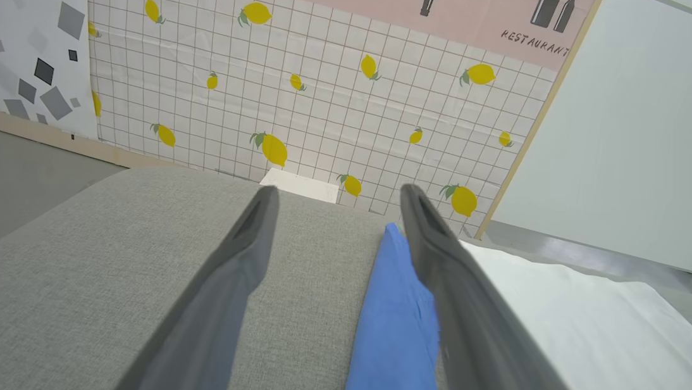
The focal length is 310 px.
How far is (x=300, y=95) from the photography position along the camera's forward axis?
804mm

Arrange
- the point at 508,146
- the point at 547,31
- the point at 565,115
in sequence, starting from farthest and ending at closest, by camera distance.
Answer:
the point at 565,115 → the point at 508,146 → the point at 547,31

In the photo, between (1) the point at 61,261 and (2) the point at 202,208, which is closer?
(1) the point at 61,261

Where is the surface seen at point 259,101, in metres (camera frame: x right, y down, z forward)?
(-0.237, -0.253, 0.816)

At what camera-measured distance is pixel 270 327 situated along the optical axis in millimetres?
232

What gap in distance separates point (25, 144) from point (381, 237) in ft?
3.92

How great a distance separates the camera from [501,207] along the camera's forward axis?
1.11m

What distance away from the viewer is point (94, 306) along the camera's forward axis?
0.21m

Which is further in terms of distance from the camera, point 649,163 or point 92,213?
point 649,163

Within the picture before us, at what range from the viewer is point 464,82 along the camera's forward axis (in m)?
0.77

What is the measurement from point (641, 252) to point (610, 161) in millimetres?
418

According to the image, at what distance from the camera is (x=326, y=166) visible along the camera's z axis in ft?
2.94

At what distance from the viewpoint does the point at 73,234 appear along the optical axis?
0.863 ft

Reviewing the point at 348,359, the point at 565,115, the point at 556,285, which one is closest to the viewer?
the point at 348,359

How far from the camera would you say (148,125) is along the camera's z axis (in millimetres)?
861

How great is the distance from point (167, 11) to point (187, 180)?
1.977 ft

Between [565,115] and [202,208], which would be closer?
[202,208]

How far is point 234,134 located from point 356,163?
0.36 meters

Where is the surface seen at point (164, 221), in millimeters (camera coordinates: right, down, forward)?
(-182, 27, 301)

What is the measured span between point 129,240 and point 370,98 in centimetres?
65.7

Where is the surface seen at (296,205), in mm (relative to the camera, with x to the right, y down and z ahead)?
(-64, 13, 391)

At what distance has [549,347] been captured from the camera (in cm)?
29.0

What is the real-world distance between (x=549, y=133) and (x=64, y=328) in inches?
46.02
